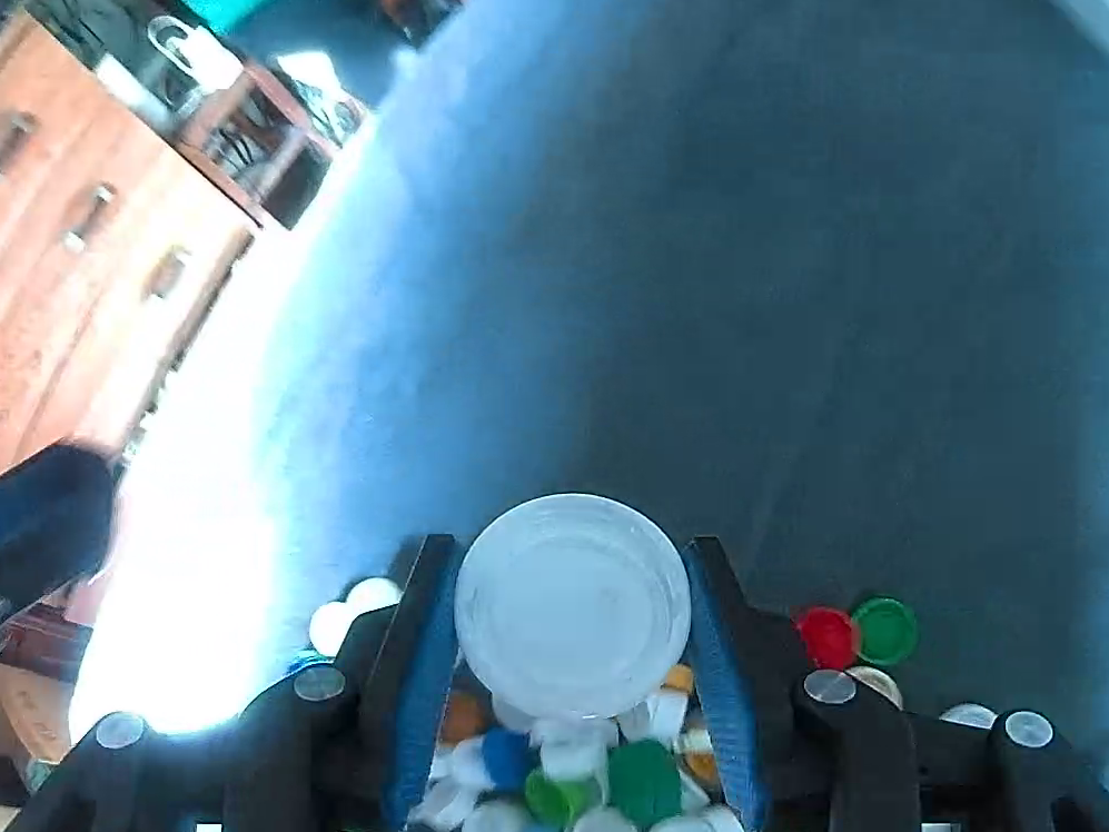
Width-wise, the round white lid near column 573, row 590 comes in at 38 millimeters.
Between the red cap near column 832, row 640 and the round white lid near column 573, row 590, the lens is nearest to the round white lid.
Judging by eye, the green cap near column 888, row 625 is 275 millimeters from the camera.
